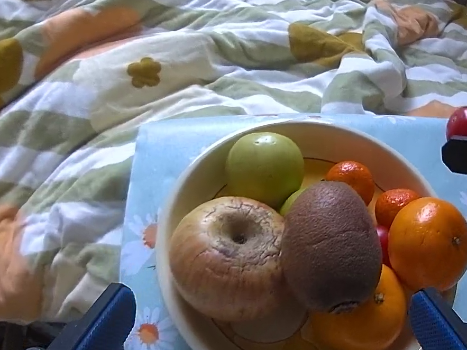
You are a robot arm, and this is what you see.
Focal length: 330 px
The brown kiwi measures 4.7 centimetres across.
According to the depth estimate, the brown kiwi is 13.9 centimetres from the camera.
